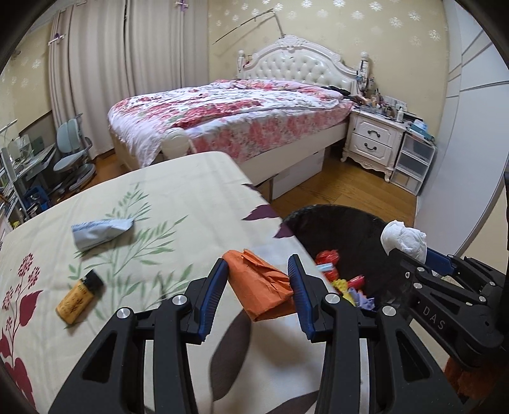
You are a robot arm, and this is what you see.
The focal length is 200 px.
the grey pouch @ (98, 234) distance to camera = 7.1 inches.
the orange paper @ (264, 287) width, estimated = 1.3 inches.
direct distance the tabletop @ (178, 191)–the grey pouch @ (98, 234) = 5.4 inches.
